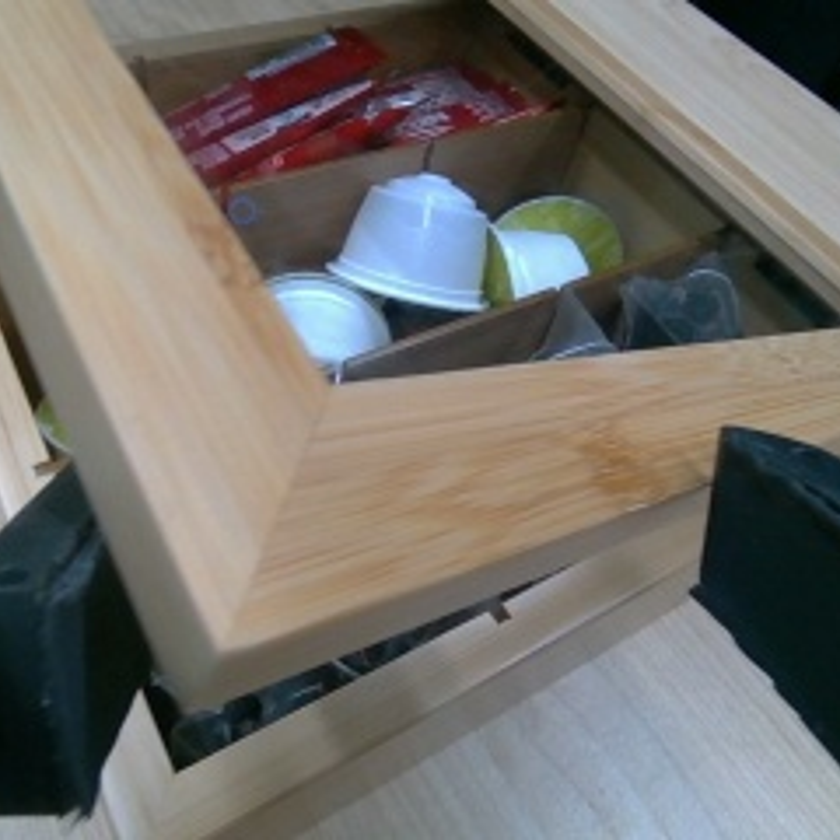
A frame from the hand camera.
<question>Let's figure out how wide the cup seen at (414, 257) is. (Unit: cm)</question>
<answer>Approx. 4.0 cm</answer>
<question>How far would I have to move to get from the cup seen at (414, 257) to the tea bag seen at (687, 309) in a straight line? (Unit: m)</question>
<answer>Approx. 0.078 m</answer>
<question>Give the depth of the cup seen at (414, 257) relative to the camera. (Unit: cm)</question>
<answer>Approx. 22.1 cm</answer>
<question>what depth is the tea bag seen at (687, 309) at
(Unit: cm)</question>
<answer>Approx. 21.3 cm</answer>
